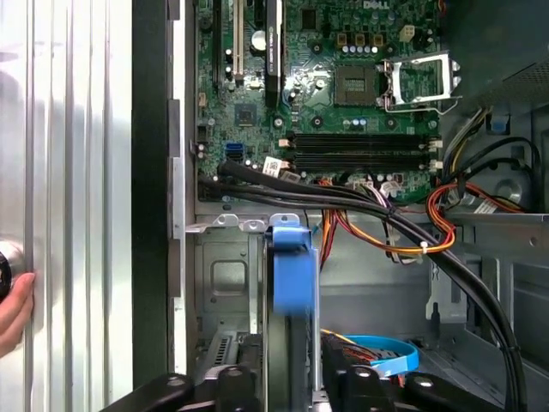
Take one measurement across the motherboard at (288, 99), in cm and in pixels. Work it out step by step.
Real size: about 19.4 cm
Edge pixels: (198, 99), (393, 101)
Size in the image = sqrt((393 - 198)^2 + (101 - 99)^2) = 195 px
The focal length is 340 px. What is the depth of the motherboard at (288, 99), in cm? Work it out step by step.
Depth = focal length * real size / size in the image = 340 * 19.4 / 195 = 33.8 cm
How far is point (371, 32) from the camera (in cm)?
34.2
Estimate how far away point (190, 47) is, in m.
0.31
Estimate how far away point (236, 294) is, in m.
0.35
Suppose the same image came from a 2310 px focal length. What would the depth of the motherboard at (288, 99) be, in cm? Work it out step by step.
Depth = focal length * real size / size in the image = 2310 * 19.4 / 195 = 229.8 cm
